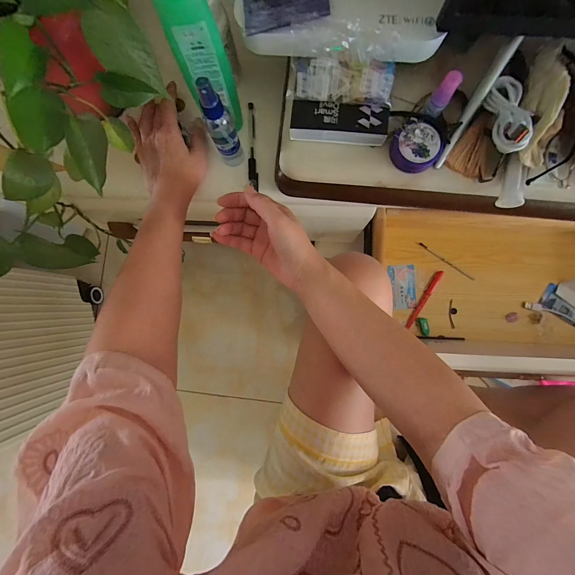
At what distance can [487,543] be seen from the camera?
0.19 metres

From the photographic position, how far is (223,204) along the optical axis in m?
0.33

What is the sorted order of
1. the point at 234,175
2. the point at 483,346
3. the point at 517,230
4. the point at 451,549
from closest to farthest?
the point at 451,549
the point at 234,175
the point at 517,230
the point at 483,346

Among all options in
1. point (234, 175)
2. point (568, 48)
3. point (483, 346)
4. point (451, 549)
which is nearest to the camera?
point (451, 549)

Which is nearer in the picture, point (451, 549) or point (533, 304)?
point (451, 549)

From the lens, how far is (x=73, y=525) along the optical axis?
159 mm

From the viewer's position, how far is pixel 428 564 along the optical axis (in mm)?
206

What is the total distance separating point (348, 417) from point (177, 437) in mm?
209

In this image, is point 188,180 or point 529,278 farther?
point 529,278

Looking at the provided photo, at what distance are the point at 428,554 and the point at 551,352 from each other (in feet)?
1.74

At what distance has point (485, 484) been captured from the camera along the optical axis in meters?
0.21

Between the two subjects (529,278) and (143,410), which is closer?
(143,410)

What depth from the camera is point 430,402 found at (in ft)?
0.82

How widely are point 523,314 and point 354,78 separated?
543mm

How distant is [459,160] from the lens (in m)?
0.30

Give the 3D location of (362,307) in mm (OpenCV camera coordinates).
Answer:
(78, 21, 288)

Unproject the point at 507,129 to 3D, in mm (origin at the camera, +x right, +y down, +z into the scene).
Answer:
(206, -147, 259)

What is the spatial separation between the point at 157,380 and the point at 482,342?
60.7 cm

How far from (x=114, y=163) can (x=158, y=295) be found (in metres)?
0.40

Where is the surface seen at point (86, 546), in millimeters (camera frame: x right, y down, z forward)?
(-112, 145, 155)

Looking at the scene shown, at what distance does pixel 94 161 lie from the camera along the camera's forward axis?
252mm

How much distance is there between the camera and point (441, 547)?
0.696 ft

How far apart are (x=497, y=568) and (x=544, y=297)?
1.801 ft
